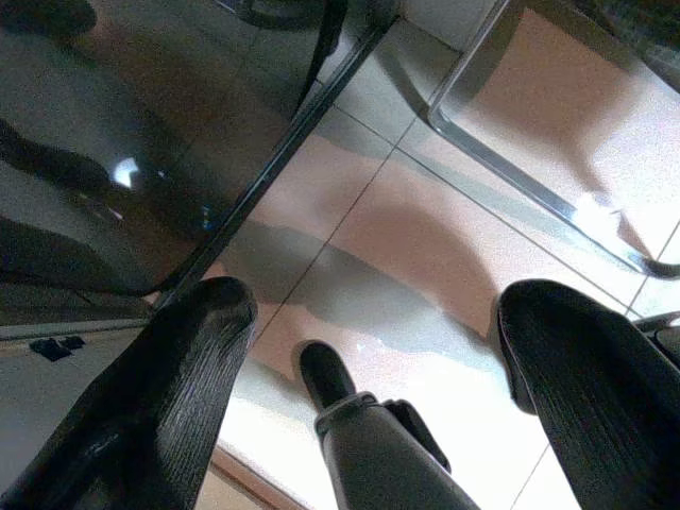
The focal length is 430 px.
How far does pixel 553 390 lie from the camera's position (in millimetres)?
81

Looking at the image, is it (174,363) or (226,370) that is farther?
(226,370)

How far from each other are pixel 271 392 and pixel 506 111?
1.919 feet

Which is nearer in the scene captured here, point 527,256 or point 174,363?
point 174,363

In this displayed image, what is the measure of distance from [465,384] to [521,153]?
1.265ft

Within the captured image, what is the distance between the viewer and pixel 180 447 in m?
0.067

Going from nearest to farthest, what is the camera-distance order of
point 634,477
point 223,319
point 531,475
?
point 634,477, point 223,319, point 531,475

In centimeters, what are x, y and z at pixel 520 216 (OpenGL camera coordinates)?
(29.0, 7.3, -70.0)

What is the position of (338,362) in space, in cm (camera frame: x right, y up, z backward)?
(-0.7, -15.3, -64.3)

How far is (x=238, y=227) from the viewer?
677mm

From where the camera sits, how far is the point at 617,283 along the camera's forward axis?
2.276ft

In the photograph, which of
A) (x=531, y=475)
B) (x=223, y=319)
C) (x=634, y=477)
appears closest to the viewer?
(x=634, y=477)

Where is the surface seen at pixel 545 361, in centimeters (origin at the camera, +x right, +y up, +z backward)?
(3.9, -2.0, -8.3)

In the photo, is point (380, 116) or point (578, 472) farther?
point (380, 116)

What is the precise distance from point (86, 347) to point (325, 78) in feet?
1.705

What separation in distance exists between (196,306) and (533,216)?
0.719 metres

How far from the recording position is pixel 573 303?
80mm

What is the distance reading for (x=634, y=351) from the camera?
6.6 centimetres

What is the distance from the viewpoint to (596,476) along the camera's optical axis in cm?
7.0

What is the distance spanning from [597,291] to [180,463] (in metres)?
0.752

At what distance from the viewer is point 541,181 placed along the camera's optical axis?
27.66 inches

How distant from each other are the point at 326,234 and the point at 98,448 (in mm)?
633

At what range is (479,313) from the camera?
26.91 inches
